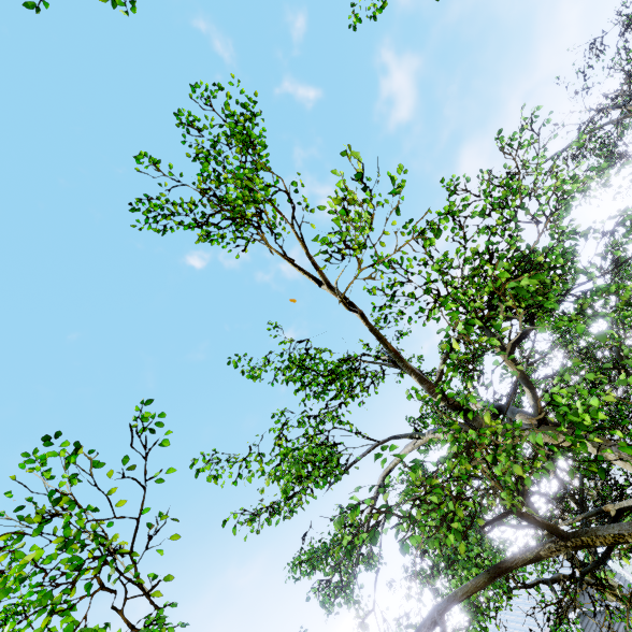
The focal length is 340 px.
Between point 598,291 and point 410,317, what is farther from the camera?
point 410,317

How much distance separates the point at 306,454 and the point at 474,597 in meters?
4.11

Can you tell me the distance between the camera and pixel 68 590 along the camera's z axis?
3870mm

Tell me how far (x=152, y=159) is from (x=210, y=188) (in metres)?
1.34

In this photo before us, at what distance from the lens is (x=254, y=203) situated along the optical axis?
5.61 metres

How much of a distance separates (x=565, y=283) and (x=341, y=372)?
16.6 ft

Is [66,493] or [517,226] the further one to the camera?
[517,226]

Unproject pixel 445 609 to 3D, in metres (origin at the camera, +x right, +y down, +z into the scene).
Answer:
(2.22, 5.01, 6.00)

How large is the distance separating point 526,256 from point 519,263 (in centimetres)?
19

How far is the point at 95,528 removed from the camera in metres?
5.14

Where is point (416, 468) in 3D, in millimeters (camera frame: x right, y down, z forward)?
(963, 1448, 3324)

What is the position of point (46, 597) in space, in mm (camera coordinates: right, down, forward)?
(-2597, 2702, 3427)

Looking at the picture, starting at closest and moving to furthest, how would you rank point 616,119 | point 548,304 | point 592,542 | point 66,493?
point 548,304
point 66,493
point 592,542
point 616,119

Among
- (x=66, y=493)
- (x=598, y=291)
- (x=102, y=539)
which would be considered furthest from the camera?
(x=598, y=291)

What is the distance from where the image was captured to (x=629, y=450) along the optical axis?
3.64 m

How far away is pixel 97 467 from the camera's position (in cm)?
458

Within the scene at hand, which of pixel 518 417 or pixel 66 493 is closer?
pixel 66 493

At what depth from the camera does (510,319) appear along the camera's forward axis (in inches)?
290

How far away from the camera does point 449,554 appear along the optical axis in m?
8.16

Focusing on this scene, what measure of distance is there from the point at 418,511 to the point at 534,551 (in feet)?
9.55

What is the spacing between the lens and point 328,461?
8.51m

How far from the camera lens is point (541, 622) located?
21.8 m

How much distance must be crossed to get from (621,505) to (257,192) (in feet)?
28.7
